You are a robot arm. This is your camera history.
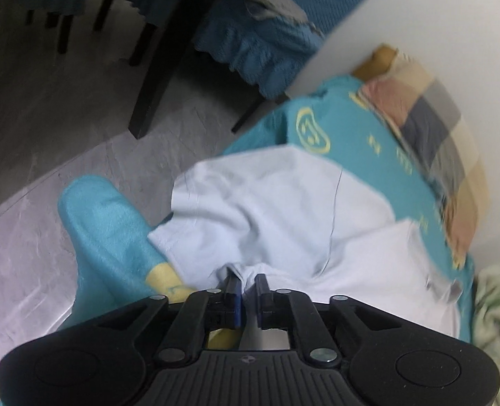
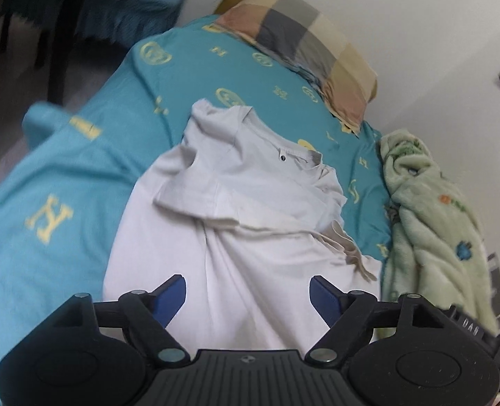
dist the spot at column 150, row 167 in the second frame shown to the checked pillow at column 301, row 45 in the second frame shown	0.867 metres
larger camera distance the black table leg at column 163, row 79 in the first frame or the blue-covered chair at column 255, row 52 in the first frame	the blue-covered chair
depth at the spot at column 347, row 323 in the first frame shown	0.074 metres
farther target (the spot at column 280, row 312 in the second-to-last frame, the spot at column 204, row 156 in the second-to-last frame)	the spot at column 204, row 156 in the second-to-last frame
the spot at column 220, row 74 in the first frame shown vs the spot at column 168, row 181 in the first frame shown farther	the spot at column 220, row 74 in the first frame shown
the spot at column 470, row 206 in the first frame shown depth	0.699 metres
